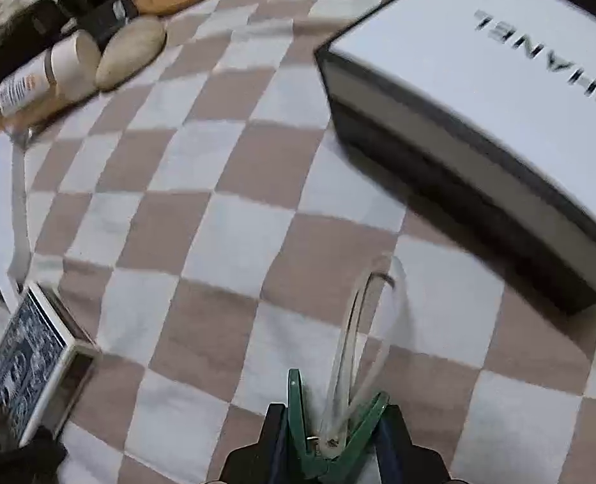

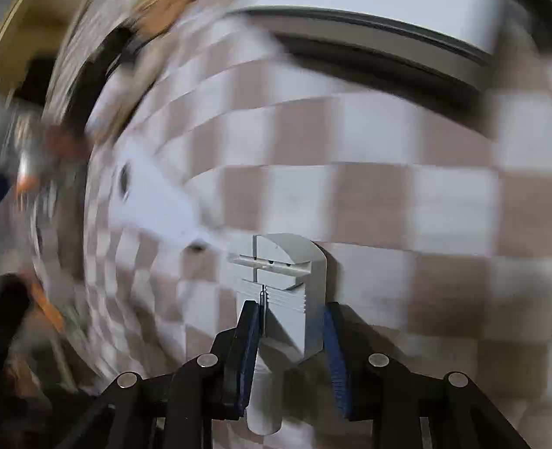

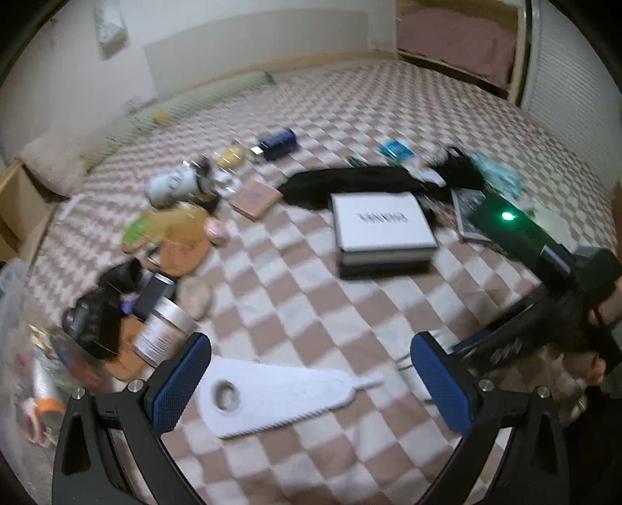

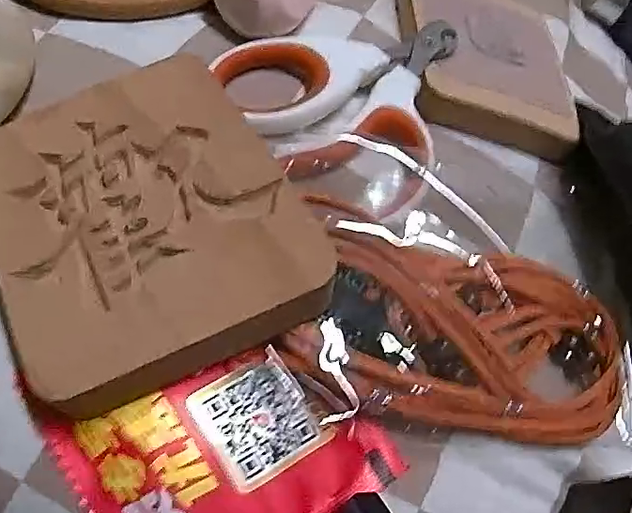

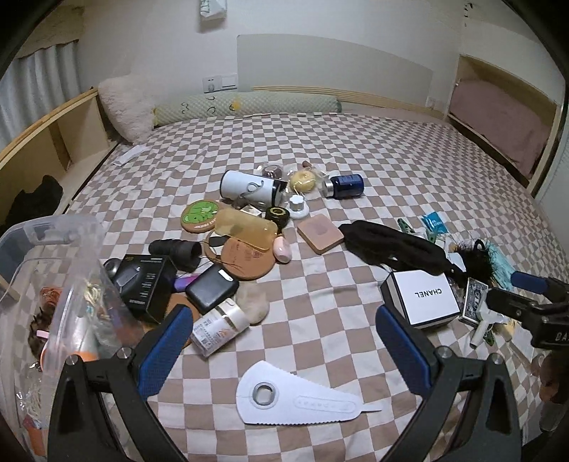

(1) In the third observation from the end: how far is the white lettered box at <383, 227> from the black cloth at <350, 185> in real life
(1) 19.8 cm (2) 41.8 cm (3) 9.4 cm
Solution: 3
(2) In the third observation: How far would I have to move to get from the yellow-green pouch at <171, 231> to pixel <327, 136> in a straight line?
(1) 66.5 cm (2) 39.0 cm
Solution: 2
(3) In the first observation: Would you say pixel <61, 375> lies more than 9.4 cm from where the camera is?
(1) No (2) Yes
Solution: 2
